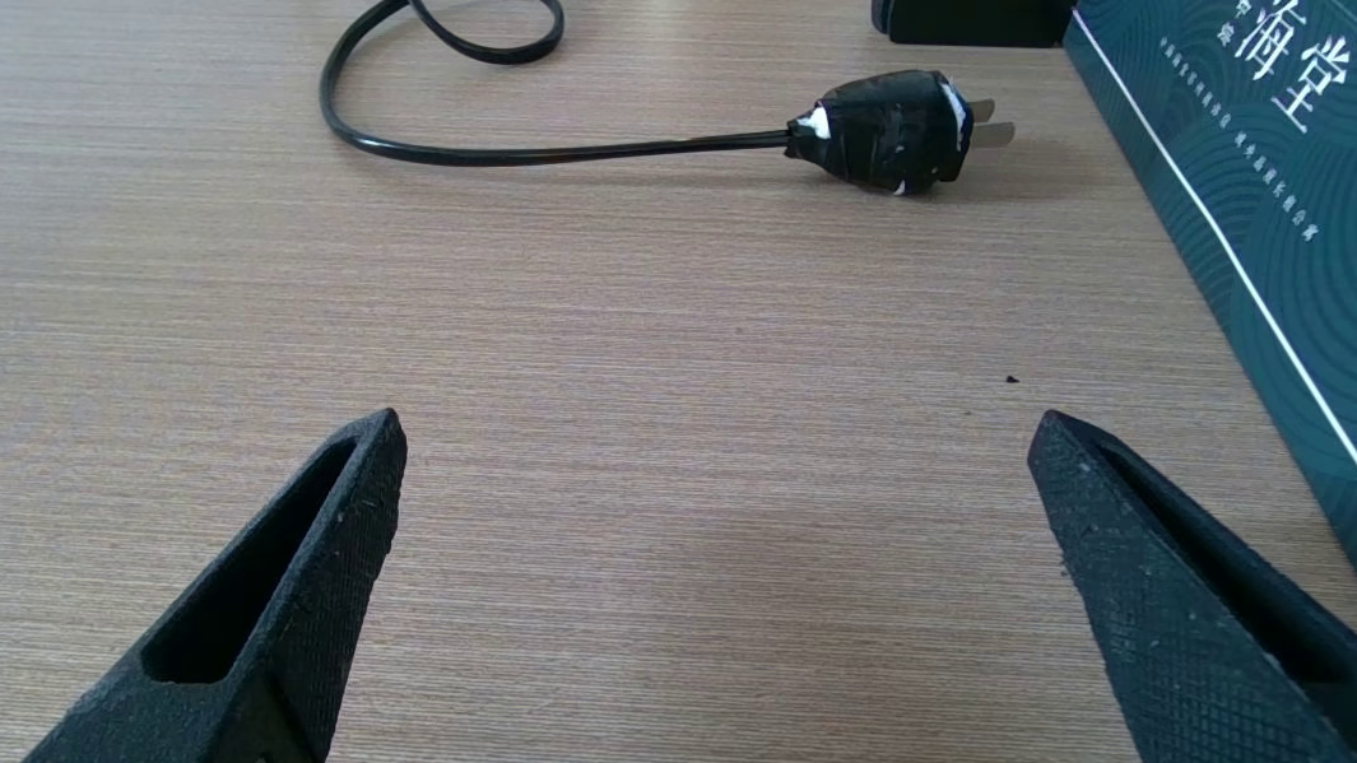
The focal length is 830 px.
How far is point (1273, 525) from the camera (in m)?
0.158
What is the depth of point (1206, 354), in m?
0.188
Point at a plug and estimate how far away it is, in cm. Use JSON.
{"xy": [886, 131], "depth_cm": 21.5}
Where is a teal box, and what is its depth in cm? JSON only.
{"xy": [1282, 110], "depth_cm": 18.2}
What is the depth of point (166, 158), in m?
0.243
